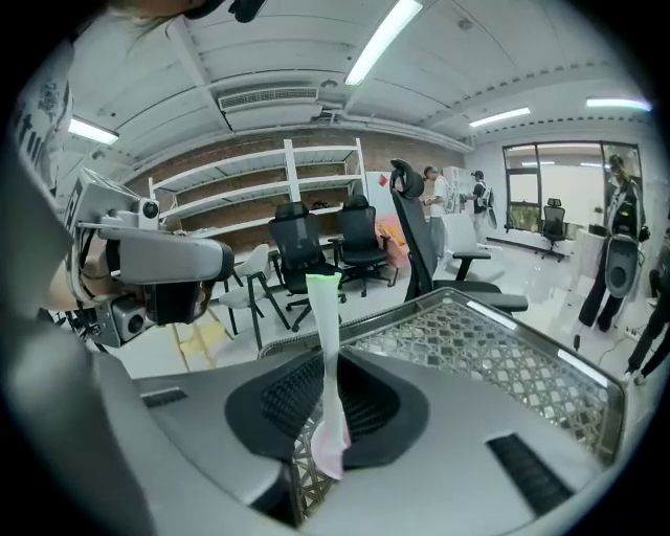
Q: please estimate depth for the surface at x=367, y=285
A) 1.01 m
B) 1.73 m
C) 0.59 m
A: B
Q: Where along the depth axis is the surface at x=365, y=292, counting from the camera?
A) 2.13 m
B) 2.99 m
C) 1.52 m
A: C
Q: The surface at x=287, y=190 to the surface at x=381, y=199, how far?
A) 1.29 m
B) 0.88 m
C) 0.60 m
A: A
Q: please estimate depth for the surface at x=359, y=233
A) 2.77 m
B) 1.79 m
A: B
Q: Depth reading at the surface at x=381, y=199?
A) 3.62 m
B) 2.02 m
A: B
